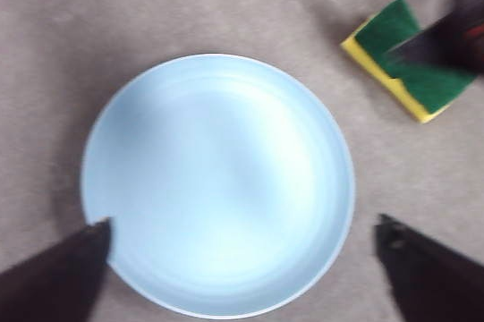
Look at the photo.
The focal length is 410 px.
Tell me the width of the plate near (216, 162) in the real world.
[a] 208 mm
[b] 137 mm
a
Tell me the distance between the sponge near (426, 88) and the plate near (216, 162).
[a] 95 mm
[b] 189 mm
b
